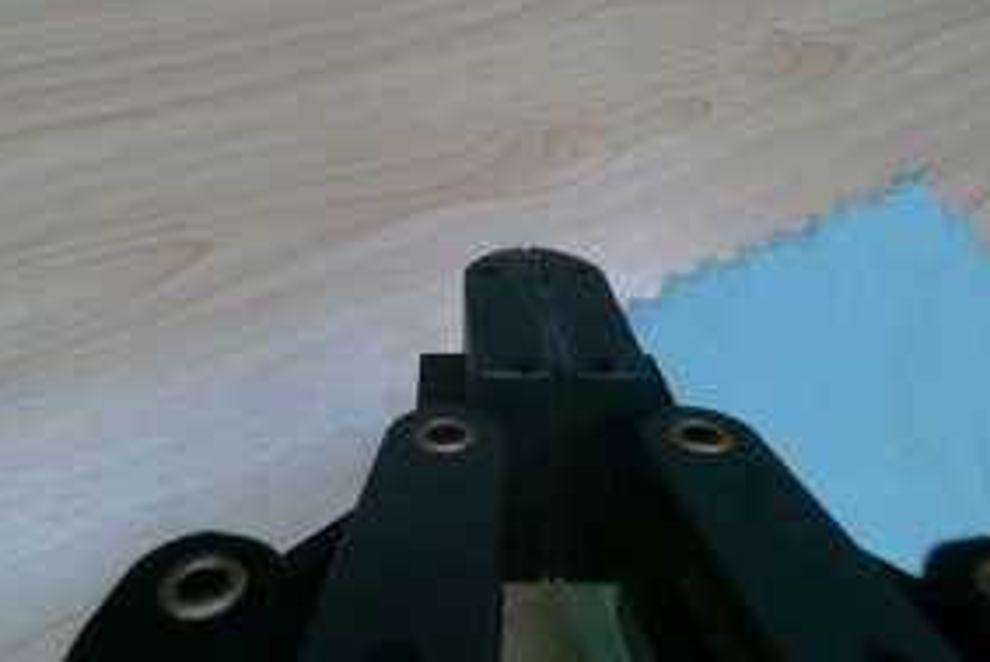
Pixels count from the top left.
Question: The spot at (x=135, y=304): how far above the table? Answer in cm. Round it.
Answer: Around 0cm

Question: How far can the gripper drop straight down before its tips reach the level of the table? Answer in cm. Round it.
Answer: Around 7cm

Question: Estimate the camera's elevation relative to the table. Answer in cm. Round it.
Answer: Around 17cm

